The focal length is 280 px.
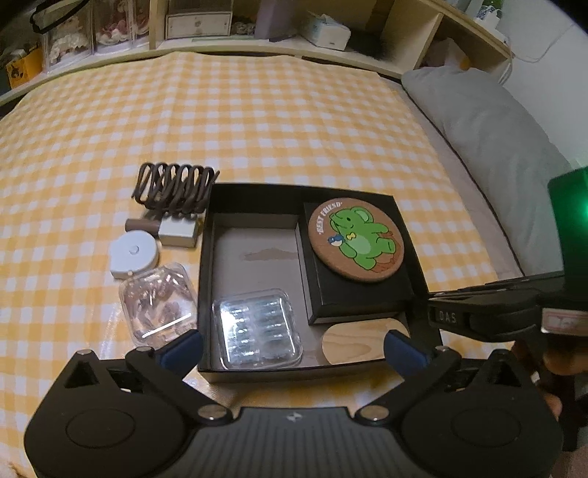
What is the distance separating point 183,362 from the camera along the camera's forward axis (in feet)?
0.372

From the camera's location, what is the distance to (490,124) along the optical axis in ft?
1.421

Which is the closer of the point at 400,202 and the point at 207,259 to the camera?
the point at 207,259

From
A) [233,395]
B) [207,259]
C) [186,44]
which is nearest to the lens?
[233,395]

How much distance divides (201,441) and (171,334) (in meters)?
0.208

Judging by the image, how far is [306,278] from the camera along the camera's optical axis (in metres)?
0.271

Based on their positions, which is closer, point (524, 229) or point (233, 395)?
point (233, 395)

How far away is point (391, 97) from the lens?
0.539m

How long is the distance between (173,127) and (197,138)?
0.050 meters

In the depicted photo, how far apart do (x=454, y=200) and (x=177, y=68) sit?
1.972ft

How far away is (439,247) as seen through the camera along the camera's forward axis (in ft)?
1.179

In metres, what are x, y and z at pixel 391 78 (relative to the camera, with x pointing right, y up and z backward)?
(0.284, 0.545, -0.616)

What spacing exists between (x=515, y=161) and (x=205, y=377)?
0.641 metres

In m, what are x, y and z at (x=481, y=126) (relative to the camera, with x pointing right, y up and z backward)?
(0.418, 0.314, -0.441)

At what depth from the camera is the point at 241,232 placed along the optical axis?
30.5 cm

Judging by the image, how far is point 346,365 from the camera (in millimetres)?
197

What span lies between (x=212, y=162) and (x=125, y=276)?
195mm

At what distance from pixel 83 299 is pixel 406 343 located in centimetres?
29.4

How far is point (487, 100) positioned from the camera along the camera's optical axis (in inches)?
17.96

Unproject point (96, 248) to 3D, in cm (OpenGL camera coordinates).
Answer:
(-22.6, 2.2, -25.6)

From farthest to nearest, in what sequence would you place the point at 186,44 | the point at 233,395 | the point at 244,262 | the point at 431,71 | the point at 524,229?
the point at 431,71 → the point at 186,44 → the point at 524,229 → the point at 244,262 → the point at 233,395

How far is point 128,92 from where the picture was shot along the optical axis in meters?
0.373
